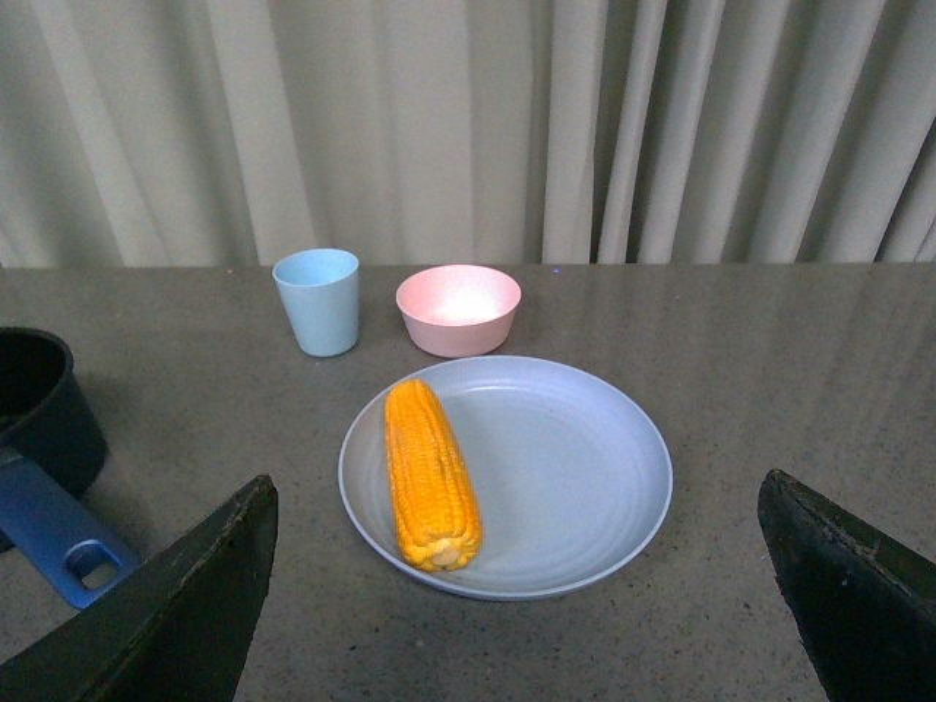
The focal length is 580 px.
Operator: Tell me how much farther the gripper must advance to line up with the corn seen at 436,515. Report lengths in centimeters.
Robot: 16.8 centimeters
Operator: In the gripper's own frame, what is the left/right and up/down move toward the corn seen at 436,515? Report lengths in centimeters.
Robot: 2.7 centimeters to the left; 17.6 centimeters down
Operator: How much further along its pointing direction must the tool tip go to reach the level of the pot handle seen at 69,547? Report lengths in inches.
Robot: 4.2 inches
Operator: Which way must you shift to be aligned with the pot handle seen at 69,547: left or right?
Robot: left
